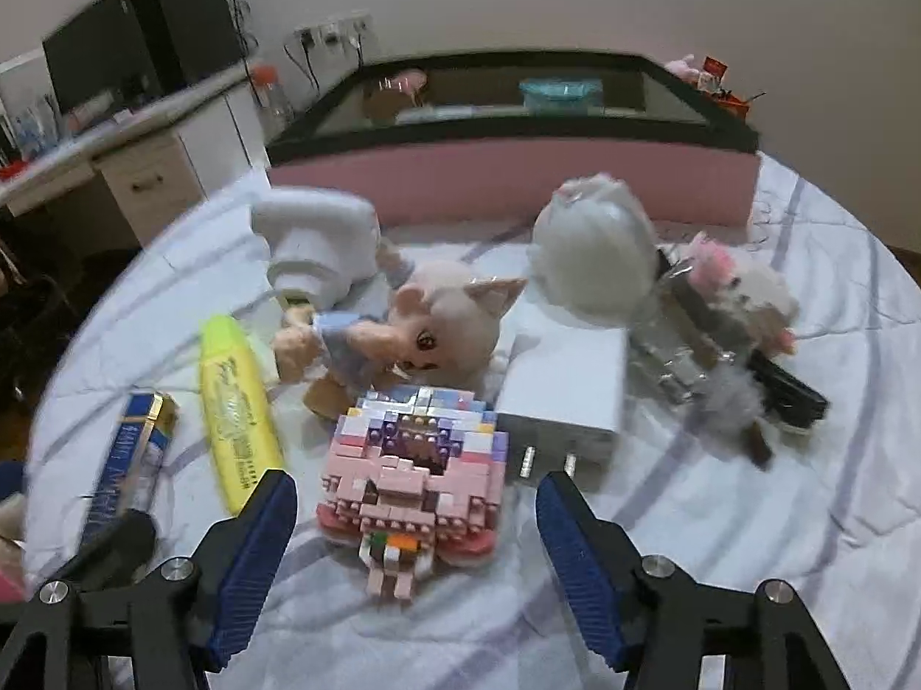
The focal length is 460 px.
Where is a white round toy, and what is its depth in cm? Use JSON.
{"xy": [593, 251], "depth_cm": 14.4}
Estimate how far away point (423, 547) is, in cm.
10.8
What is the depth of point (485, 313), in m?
0.141
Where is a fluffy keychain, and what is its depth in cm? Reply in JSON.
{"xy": [737, 310], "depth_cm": 12.8}
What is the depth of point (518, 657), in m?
0.096
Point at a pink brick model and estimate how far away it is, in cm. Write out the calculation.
Pixel: (412, 483)
Edge pixels: (321, 478), (499, 506)
Span in pixels = sqrt((499 - 321)^2 + (506 - 478)^2) = 180 px
Actual span ≈ 4.6 cm
Depth = focal length * actual span / span in pixels = 460 * 4.6 / 180 = 11.8 cm
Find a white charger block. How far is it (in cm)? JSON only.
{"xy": [563, 391], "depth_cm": 13.1}
